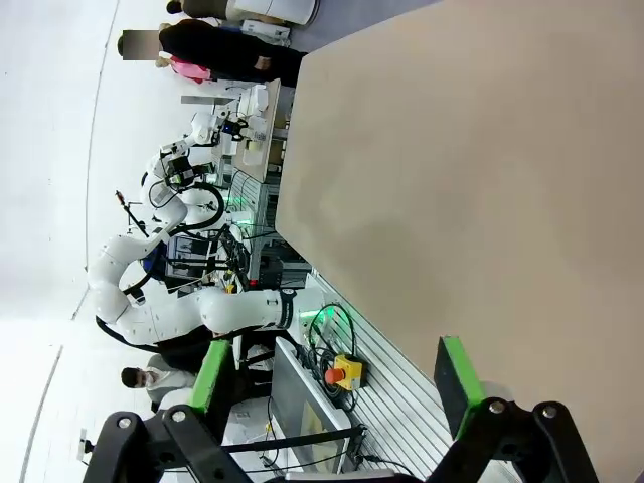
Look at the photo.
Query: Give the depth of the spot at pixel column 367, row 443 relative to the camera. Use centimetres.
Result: 89.4 centimetres
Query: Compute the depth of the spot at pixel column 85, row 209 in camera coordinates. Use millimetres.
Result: 4485 millimetres
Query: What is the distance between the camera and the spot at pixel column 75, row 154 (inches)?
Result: 167.4 inches
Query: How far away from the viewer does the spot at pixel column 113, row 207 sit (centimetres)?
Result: 464.5 centimetres
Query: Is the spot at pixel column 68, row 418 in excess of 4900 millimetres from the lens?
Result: No
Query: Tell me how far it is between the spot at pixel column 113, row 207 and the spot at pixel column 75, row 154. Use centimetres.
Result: 98.5 centimetres
